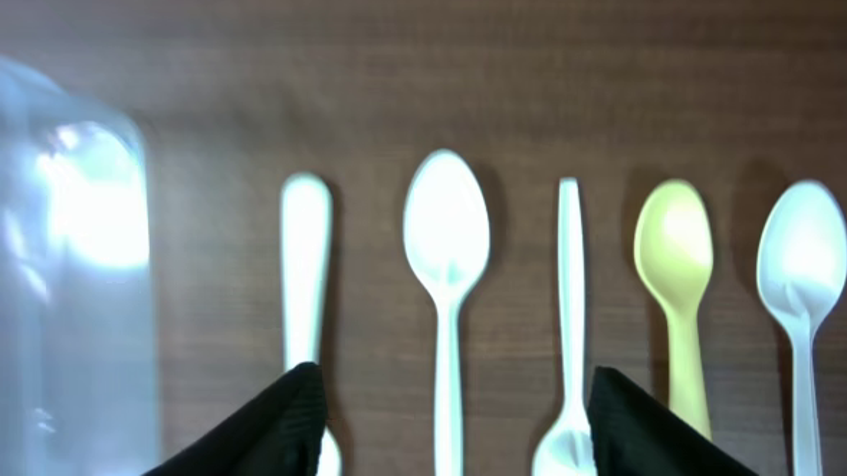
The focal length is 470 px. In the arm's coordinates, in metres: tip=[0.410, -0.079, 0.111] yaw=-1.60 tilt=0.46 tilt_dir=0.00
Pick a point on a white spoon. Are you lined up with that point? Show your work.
White spoon: pixel (446, 217)
Where the gripper would land: (461, 300)
Error right in the image ≈ -0.007 m
Error up in the image ≈ 0.038 m
Image right, in the arm's axes = (cos(yaw), sin(yaw)) = (cos(-1.60), sin(-1.60)) = (-0.029, -1.000)
Image up, in the arm's axes = (-sin(yaw), cos(yaw)) = (1.000, -0.029)
Move = error right × image right + error up × image up = -0.007 × (-0.029, -1.000) + 0.038 × (1.000, -0.029) = (0.038, 0.006) m
New position = tip + move = (0.410, -0.079) + (0.038, 0.006) = (0.448, -0.073) m
Distance to move = √(0.038² + 0.006²) = 0.038 m
Lined up (within 0.02 m)? 0.038 ≥ 0.02, so no
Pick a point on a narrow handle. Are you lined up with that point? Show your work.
Narrow handle: pixel (449, 406)
Where the gripper would land: (461, 300)
Error right in the image ≈ -0.006 m
Error up in the image ≈ -0.048 m
Image right, in the arm's axes = (cos(yaw), sin(yaw)) = (cos(-1.60), sin(-1.60)) = (-0.029, -1.000)
Image up, in the arm's axes = (-sin(yaw), cos(yaw)) = (1.000, -0.029)
Move = error right × image right + error up × image up = -0.006 × (-0.029, -1.000) + (-0.048) × (1.000, -0.029) = (-0.048, 0.007) m
New position = tip + move = (0.410, -0.079) + (-0.048, 0.007) = (0.362, -0.072) m
Distance to move = √((-0.048)² + 0.007²) = 0.049 m
Lined up (within 0.02 m)? 0.049 ≥ 0.02, so no
